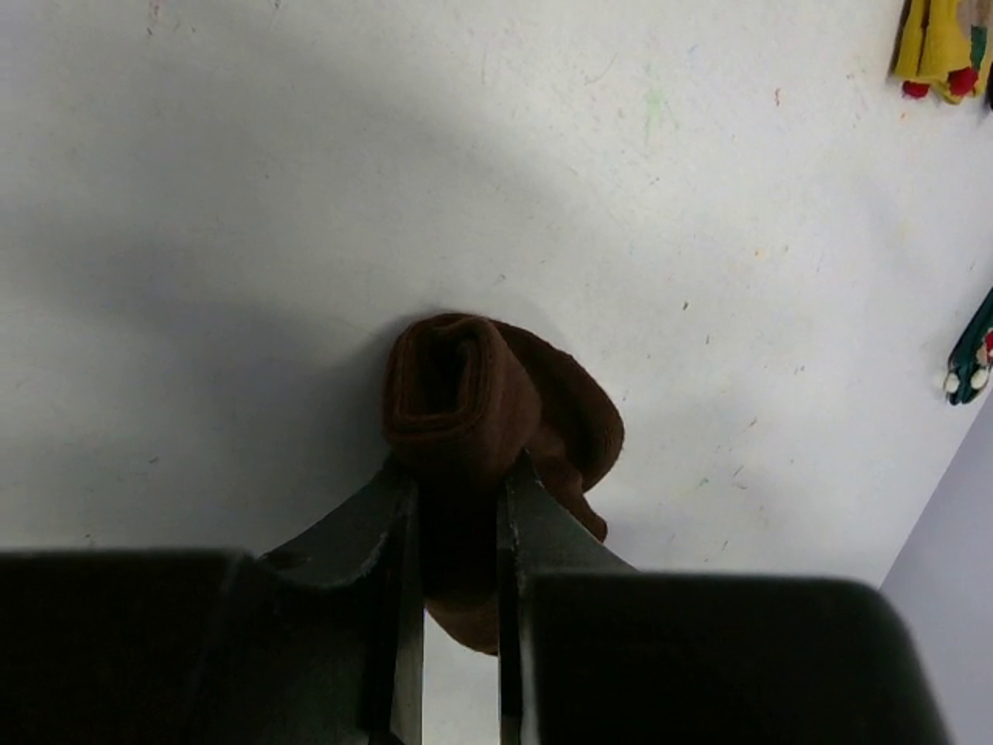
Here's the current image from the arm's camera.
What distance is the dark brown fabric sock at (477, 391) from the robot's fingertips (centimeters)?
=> Approximately 3.4 cm.
